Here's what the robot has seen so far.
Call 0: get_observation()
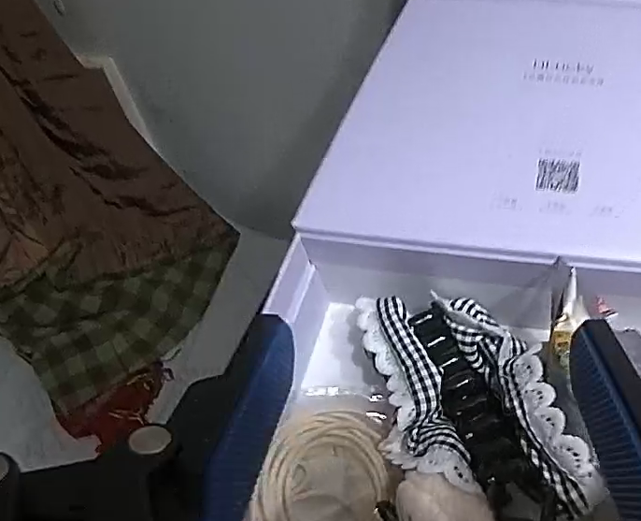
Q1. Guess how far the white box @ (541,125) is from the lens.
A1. 261 millimetres

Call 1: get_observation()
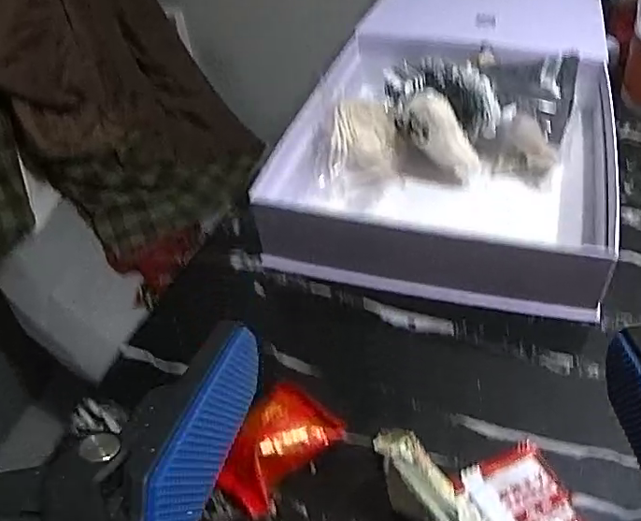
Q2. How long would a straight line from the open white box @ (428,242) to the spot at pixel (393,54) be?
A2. 232 millimetres

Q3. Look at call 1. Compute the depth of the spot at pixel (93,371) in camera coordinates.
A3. 723 millimetres

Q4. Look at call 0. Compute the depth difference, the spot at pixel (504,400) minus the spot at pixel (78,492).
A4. 109 millimetres

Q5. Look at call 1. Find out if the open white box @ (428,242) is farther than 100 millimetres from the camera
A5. Yep

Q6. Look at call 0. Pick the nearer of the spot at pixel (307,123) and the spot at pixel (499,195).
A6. The spot at pixel (499,195)

